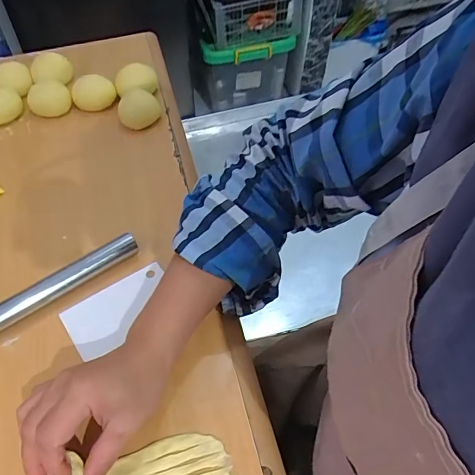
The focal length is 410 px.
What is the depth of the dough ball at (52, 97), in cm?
59.1
